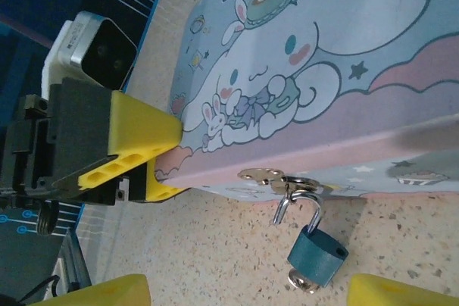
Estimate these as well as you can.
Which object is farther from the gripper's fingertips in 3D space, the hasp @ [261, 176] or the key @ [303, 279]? The key
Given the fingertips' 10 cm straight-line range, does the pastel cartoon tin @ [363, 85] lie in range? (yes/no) Yes
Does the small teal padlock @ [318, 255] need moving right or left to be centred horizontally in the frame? Left
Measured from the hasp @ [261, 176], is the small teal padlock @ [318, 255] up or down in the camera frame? Down
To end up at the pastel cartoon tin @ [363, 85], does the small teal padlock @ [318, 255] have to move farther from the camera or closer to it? Closer
